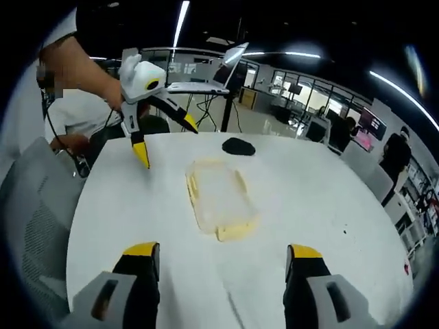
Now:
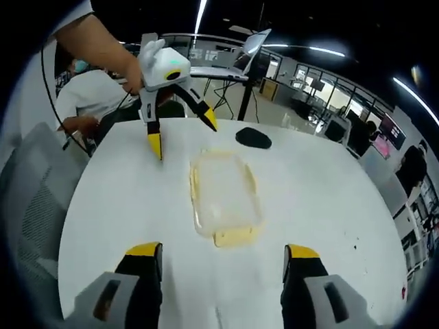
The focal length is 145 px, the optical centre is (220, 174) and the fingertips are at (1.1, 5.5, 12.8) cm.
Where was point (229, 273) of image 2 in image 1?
[233, 263]
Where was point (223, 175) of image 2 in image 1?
[216, 180]
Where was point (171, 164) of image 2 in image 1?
[165, 174]
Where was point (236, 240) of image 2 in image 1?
[236, 234]
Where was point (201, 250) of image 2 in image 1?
[204, 245]
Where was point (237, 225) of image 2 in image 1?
[234, 222]
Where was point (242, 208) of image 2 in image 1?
[237, 207]
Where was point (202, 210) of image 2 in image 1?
[202, 211]
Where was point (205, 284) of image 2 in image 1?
[211, 276]
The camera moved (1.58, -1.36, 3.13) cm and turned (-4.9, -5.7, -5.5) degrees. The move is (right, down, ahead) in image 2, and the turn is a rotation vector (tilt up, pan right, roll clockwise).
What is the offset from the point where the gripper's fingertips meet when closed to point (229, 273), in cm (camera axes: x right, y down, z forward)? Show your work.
Match in image 1: (233, 263)
Lens distortion: too large to triangulate
Depth by eye: about 15.9 cm
Right of the camera: about 1.2 cm
Down from the camera: about 13.1 cm
From the fingertips = (right, down, depth) - fingertips = (1.2, 13.1, 15.9) - (1.1, 5.5, 12.8) = (0.1, 7.6, 3.1) cm
Would the fingertips close on that exact spot? no
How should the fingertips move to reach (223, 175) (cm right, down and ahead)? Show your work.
Match in image 1: (216, 180)
Lens distortion: small
With the camera's turn undone = (216, 180) rotated by (4.9, 5.7, 5.5) degrees = (230, 168)
Disparity in x = 230 - 223 = 7 px, too small to triangulate
Depth by eye: about 28.3 cm
Right of the camera: about 0.6 cm
Down from the camera: about 0.0 cm
From the fingertips = (right, down, depth) - fingertips = (0.6, 0.0, 28.3) - (1.1, 5.5, 12.8) = (-0.5, -5.5, 15.5) cm
Would the fingertips close on that exact spot? no
